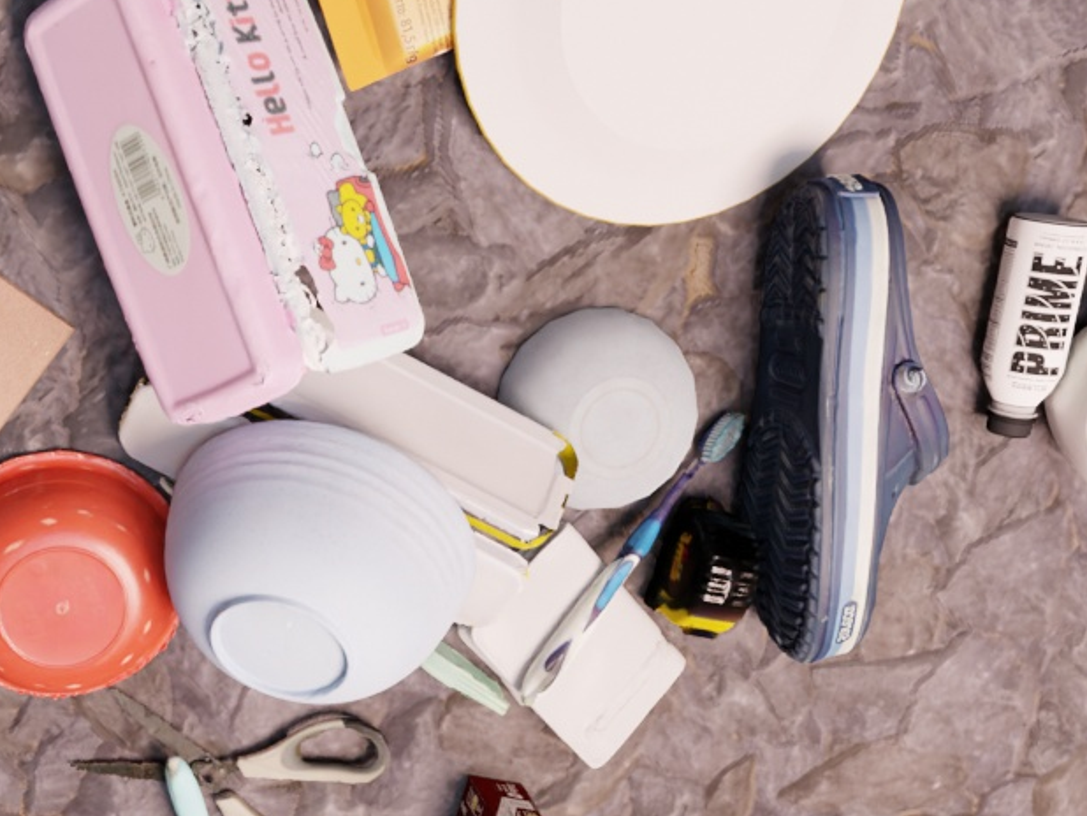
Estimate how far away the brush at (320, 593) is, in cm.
81.8
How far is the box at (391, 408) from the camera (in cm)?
78.4
